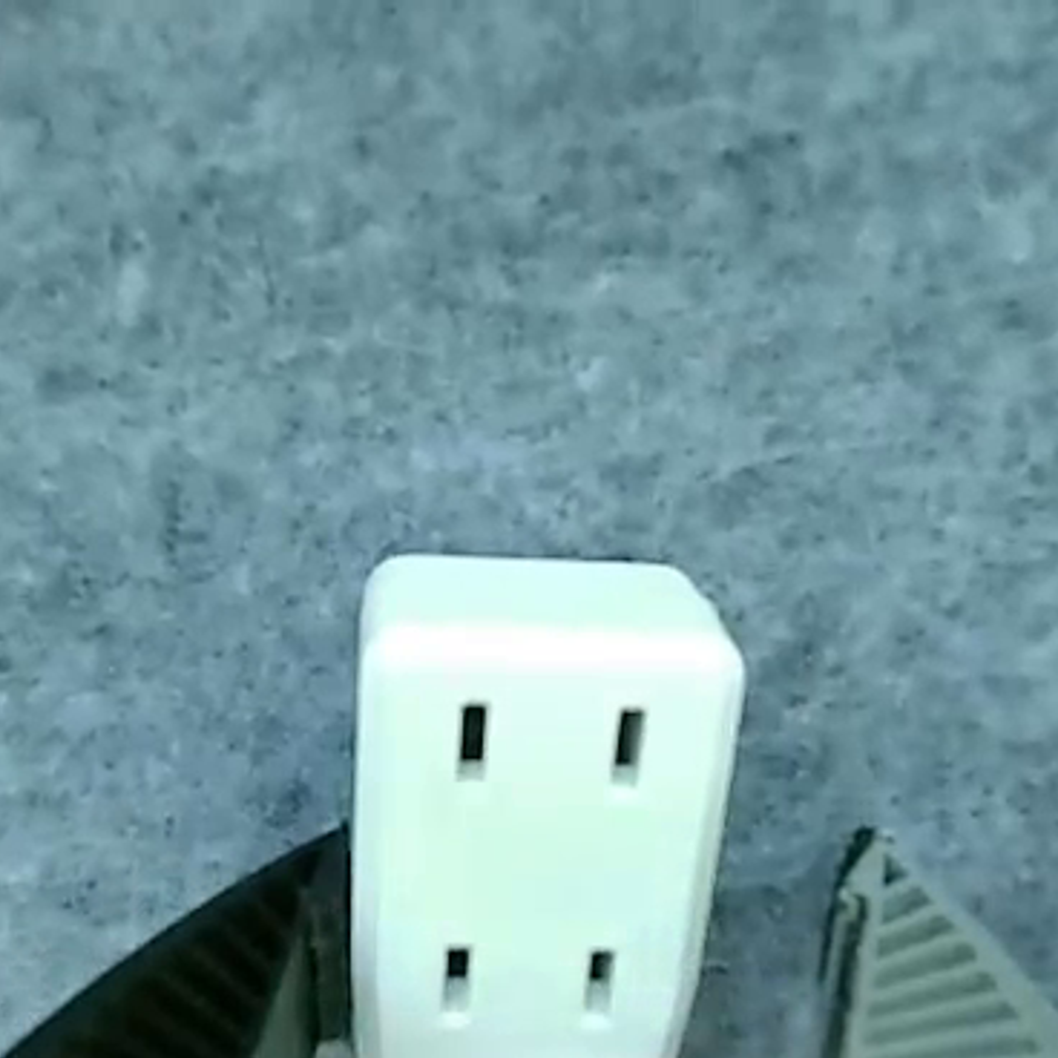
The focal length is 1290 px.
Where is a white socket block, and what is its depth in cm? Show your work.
Pixel: (544, 702)
Opposite edges: (351, 850), (713, 866)
Span in the image = sqrt((713 - 351)^2 + (866 - 850)^2) = 362 px
Actual span ≈ 3.0 cm
Depth = focal length * actual span / span in the image = 1290 * 3.0 / 362 = 10.7 cm
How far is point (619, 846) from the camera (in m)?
0.10
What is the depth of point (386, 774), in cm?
10.3
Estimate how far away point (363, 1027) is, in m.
0.12
